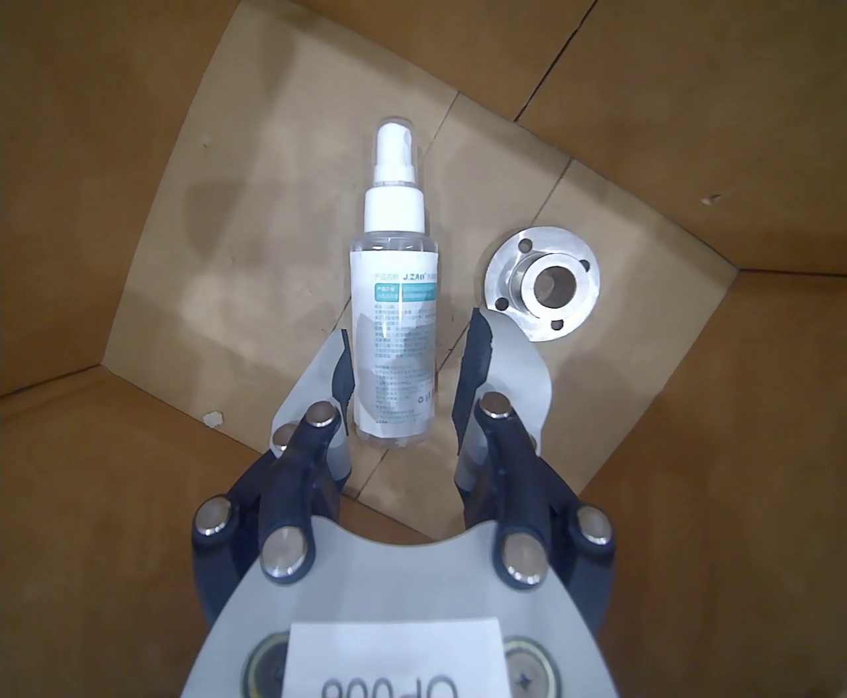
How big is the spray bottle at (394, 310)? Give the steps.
True size ≈ 14.1 cm
Opposite edges: (394, 119), (394, 447)
Size in the image = 447 − 119 = 328 px
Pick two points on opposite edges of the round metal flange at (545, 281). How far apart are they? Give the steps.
True size ≈ 5.6 cm
Opposite edges: (500, 247), (589, 315)
Size in the image = √((589 − 500)² + (315 − 247)²) = 112 px
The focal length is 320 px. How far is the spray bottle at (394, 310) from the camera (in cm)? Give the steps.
Depth = focal length × true size / size in the image = 320 × 14.1 / 328 = 13.8 cm
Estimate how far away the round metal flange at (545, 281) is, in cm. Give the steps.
Depth = focal length × true size / size in the image = 320 × 5.6 / 112 = 16.0 cm
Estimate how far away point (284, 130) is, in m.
0.150
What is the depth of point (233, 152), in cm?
15.3
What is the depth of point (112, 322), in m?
0.172
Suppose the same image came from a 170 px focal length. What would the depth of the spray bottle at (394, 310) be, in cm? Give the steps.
Depth = focal length × true size / size in the image = 170 × 14.1 / 328 = 7.3 cm
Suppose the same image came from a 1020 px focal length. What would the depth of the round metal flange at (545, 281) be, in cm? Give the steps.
Depth = focal length × true size / size in the image = 1020 × 5.6 / 112 = 51.0 cm
